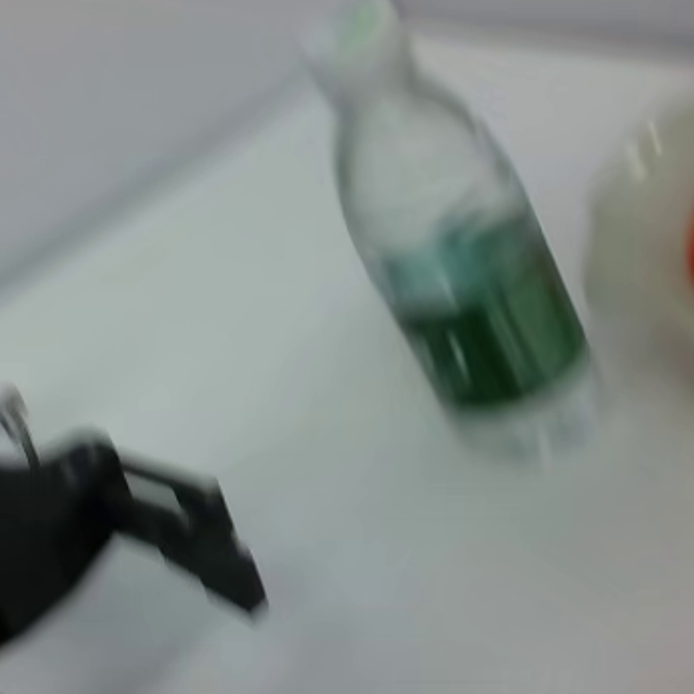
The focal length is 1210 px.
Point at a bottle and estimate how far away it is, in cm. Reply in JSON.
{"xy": [442, 223], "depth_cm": 39.3}
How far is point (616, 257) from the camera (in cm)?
44.2
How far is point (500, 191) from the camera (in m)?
0.40
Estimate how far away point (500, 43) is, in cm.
77.6
